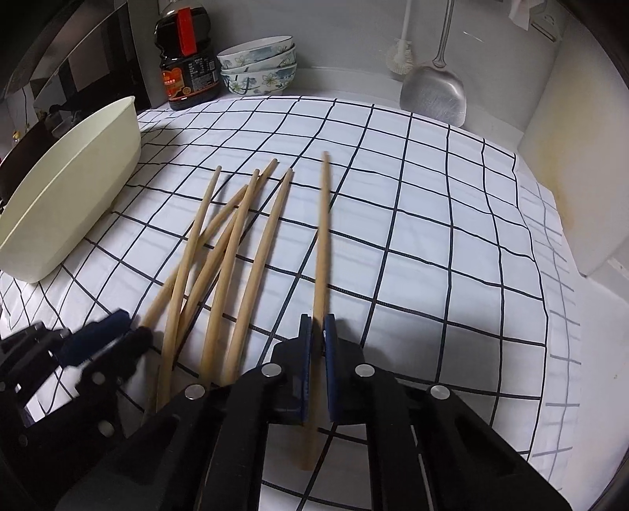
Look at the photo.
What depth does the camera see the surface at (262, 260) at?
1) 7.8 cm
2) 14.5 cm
2)
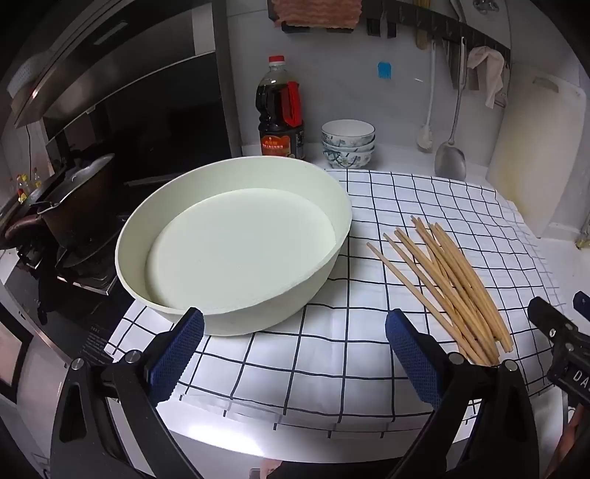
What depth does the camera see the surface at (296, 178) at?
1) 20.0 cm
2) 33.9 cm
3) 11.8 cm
2)
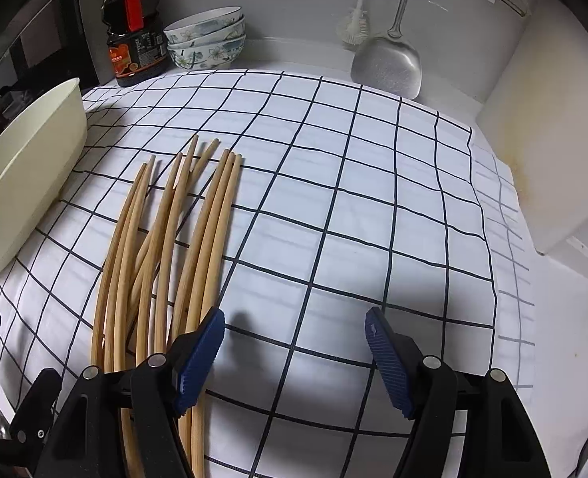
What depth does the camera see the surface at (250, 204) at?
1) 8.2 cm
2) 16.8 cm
2)
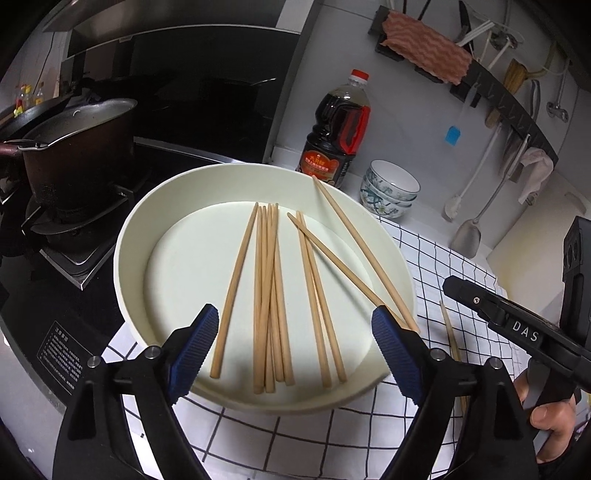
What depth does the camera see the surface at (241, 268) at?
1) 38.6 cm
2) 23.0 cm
2)
